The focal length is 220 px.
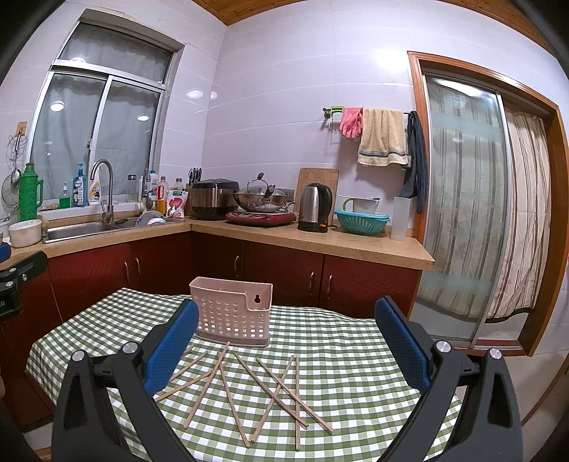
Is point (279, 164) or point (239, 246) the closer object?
point (239, 246)

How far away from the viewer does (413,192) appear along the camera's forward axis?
3.347 feet

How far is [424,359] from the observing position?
64mm

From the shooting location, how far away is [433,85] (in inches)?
40.95

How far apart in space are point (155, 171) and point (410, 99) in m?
1.857

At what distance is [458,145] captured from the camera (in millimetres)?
1075

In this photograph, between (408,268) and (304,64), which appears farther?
(304,64)

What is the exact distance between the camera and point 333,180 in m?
1.281

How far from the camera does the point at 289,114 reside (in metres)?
1.362

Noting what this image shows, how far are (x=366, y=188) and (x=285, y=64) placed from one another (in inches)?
46.40

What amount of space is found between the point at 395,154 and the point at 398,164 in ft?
0.174

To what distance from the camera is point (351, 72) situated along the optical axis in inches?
43.90

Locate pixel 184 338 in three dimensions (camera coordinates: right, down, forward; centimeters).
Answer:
(-5.1, 5.0, 9.4)

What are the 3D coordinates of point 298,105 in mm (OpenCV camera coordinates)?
(86, -949, 1322)

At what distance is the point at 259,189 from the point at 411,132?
93.1 cm

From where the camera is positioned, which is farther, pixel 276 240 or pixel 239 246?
pixel 239 246

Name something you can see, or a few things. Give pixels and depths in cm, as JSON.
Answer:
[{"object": "pink holder", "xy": [231, 313], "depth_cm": 45.7}, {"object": "checked counter", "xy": [355, 355], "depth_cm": 45.5}, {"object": "chopsticks", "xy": [271, 390], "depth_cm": 34.5}]

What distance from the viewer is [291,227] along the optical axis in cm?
111.7
